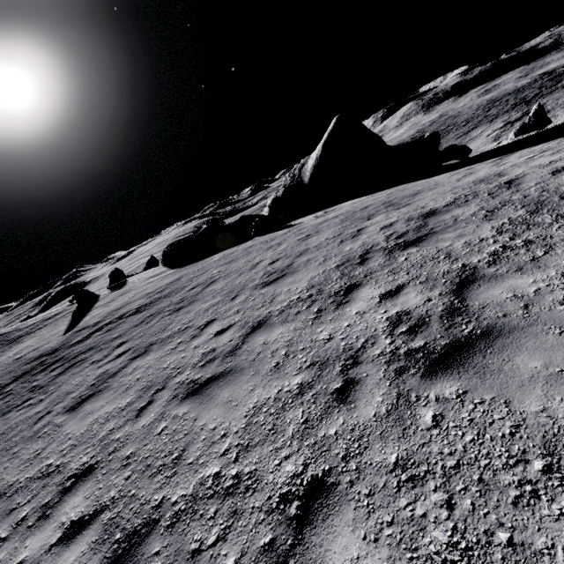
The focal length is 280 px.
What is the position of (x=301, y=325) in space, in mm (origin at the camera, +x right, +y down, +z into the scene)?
(396, 871, 5633)

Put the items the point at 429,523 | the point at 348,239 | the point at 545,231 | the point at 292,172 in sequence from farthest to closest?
the point at 292,172, the point at 348,239, the point at 545,231, the point at 429,523

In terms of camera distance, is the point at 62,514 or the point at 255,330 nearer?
the point at 62,514

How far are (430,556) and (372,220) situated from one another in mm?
9414

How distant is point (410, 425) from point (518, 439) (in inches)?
34.4

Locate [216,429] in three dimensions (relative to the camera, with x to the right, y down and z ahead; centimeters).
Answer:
(-96, 216, 412)

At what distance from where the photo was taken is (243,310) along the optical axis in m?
7.67

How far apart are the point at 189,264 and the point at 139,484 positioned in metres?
17.1

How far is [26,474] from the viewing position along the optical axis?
532cm

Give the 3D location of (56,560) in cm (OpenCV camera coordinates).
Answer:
(-270, 334, 338)

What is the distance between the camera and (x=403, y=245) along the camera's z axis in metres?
7.00

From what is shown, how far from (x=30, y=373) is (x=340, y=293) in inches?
532

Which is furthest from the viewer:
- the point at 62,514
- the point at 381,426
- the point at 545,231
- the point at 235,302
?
the point at 235,302

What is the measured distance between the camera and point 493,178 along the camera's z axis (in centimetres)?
891

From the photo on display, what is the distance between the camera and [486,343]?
338 cm

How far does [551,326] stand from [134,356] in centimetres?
911

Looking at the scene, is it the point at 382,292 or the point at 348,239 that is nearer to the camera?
the point at 382,292

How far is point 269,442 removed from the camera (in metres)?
3.51

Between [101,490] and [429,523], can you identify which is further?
[101,490]

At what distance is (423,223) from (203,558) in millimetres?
8032

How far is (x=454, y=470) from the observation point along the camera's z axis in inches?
95.1

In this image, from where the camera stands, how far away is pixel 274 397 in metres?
4.16

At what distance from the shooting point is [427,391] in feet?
10.4
